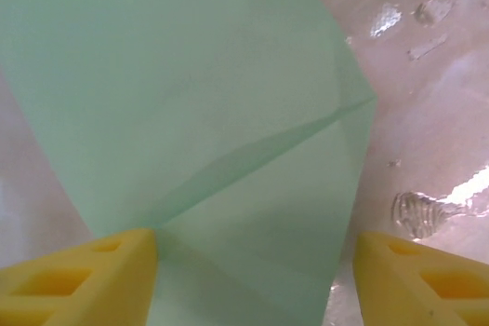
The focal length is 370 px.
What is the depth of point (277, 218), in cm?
10.6
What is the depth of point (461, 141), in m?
0.102
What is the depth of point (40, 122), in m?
0.119
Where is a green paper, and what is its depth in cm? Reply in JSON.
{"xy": [195, 97], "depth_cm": 10.9}
